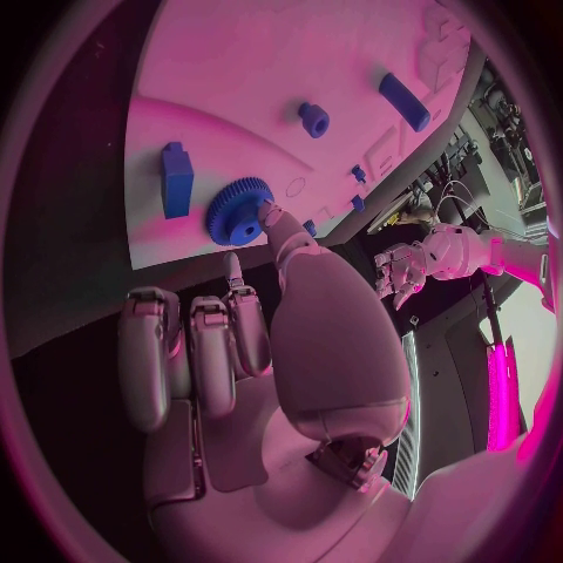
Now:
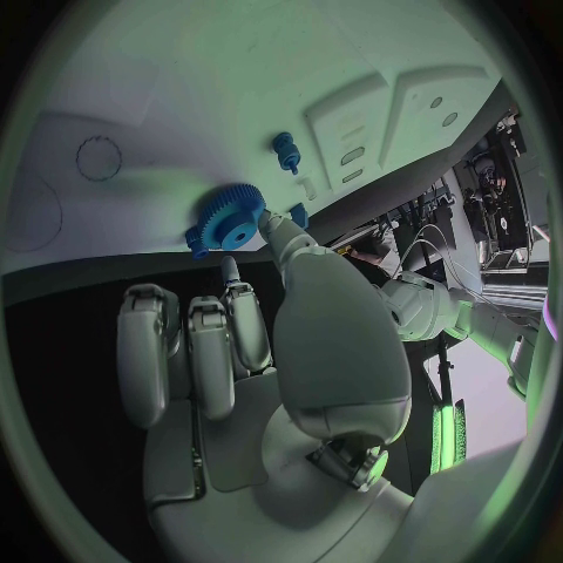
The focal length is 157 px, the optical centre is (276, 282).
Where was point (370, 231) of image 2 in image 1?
[406, 199]
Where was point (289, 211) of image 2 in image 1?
[351, 200]
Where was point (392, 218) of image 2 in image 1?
[423, 182]
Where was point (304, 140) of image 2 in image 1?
[364, 163]
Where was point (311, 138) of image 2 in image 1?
[367, 161]
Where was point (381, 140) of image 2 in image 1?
[399, 145]
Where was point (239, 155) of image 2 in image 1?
[339, 177]
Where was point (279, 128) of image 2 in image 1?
[356, 162]
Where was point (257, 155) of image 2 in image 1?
[345, 176]
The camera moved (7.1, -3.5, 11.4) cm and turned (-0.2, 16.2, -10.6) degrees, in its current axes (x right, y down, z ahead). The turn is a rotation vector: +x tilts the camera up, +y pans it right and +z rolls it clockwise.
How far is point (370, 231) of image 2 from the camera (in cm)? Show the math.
In image 1: (406, 199)
Lens distortion: too large to triangulate
Depth by eye ≈ 132.2 cm
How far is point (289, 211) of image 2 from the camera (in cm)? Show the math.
In image 1: (351, 200)
Lens distortion: too large to triangulate
Depth by eye ≈ 19.4 cm
